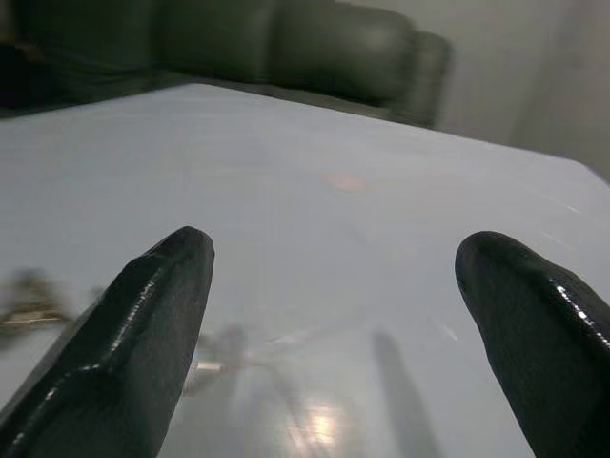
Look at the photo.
Estimate depth: the surface at <341, 225>. Report lengths in centimetres. A rough figure will do. Approx. 33 cm.
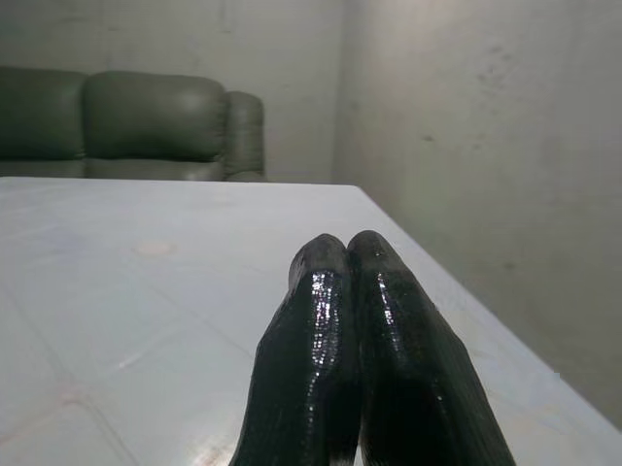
Estimate depth: the surface at <222, 360>. Report lengths in centimetres. A rough figure will do. Approx. 31 cm.
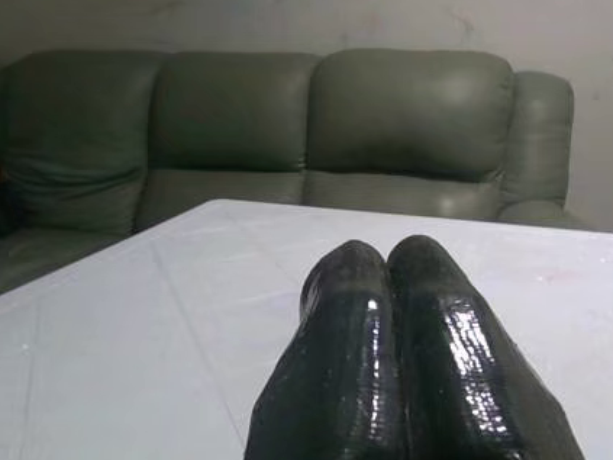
Estimate depth: the surface at <13, 420>. Report lengths in centimetres. A rough figure will do. Approx. 34 cm.
